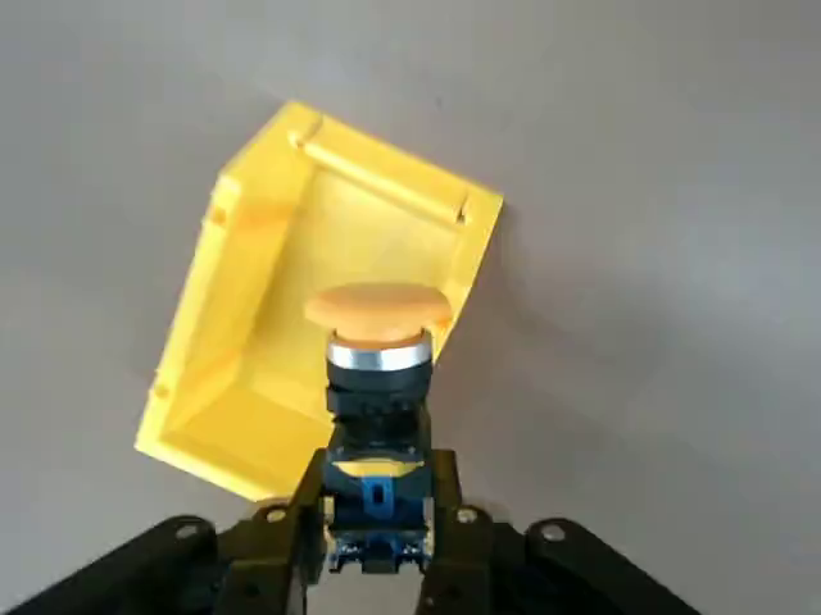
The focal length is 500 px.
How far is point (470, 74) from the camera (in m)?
0.242
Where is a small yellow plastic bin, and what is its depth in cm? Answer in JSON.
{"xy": [317, 208], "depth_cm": 26.0}
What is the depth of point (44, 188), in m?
0.276
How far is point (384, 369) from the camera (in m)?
0.123
